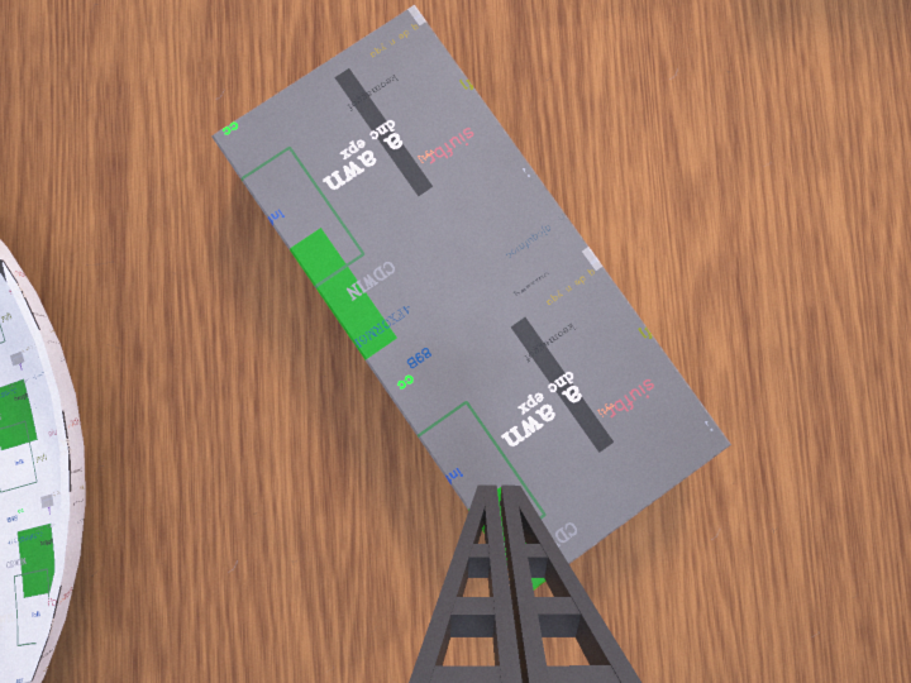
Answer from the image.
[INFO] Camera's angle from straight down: 4°
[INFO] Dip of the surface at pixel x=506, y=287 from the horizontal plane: 0°
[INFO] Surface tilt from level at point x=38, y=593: 20°
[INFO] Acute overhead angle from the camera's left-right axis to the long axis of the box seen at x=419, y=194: 55°
